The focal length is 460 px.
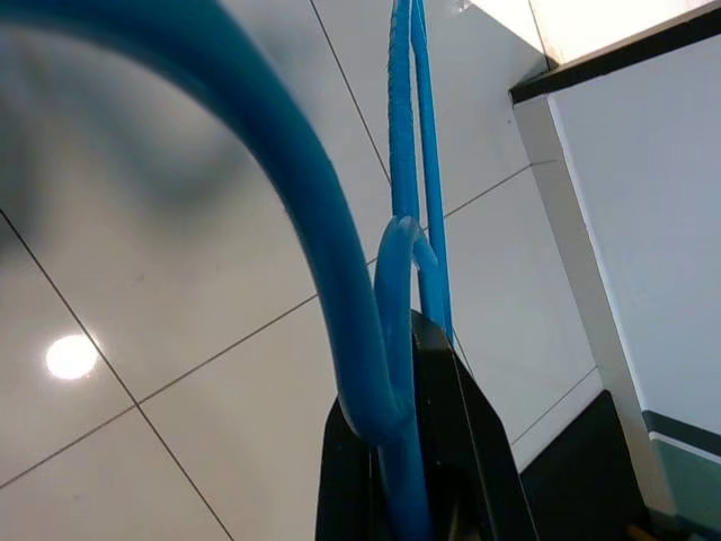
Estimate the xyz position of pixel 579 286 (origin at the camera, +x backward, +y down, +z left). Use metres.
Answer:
(-1.013, 0.049, -0.495)

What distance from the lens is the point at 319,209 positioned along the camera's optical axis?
2.21 inches

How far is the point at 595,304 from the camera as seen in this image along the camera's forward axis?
40.21 inches

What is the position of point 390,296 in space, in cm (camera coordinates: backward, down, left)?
(-7.5, 0.5, -0.5)

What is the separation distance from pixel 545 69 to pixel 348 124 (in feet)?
1.516

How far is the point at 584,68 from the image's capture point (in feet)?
2.712

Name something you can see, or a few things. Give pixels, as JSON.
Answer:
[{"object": "blue hanger", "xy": [338, 260]}]

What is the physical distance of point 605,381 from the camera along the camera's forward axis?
1.113m

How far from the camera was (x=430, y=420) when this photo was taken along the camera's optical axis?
68mm

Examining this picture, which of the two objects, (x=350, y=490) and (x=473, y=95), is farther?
(x=473, y=95)

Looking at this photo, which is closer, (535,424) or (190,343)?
(190,343)

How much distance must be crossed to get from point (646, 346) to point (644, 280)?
17.1 centimetres

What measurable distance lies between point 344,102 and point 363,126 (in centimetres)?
5.4

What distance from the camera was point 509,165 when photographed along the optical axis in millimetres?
934

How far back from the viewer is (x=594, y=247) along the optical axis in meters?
0.968

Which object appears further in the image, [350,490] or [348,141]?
[348,141]

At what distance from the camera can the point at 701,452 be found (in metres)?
1.015

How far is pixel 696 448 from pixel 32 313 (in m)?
1.327
